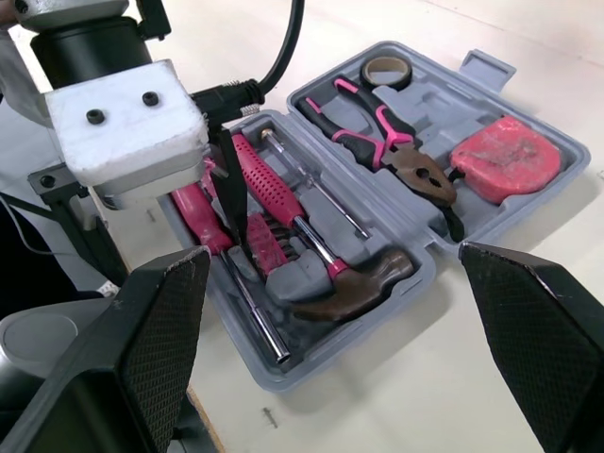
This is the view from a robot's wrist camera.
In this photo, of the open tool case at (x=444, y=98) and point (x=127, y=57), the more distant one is the open tool case at (x=444, y=98).
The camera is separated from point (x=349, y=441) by 0.188m.
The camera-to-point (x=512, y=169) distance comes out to 0.234m.
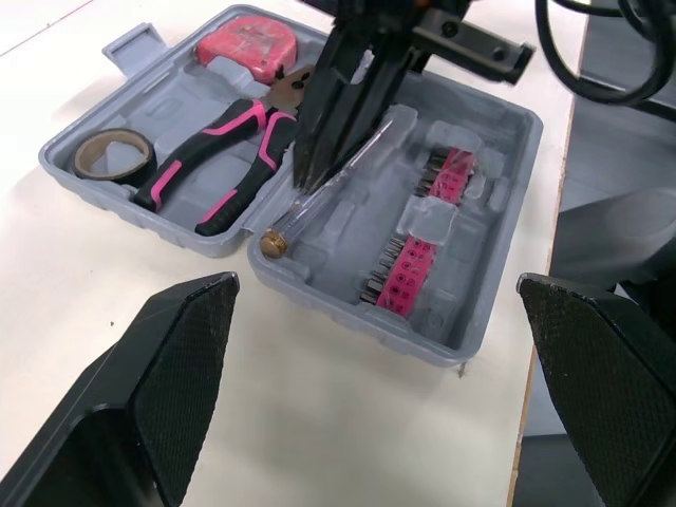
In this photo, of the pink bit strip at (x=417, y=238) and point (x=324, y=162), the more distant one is the pink bit strip at (x=417, y=238).
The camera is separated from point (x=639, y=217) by 0.362m.
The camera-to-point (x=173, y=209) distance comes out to 0.222m.
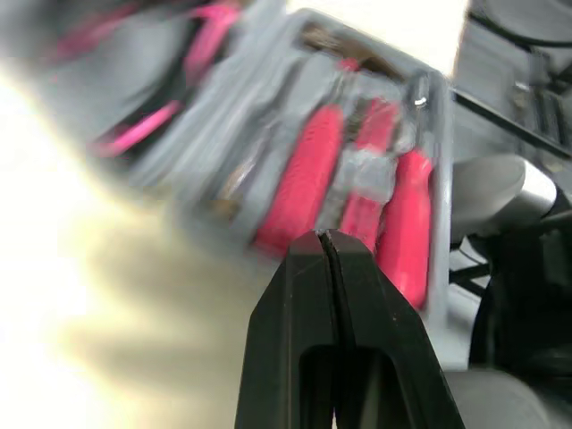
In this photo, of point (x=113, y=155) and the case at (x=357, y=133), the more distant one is the case at (x=357, y=133).
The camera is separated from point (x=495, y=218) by 0.332m.
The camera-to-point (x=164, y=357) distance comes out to 0.118m.
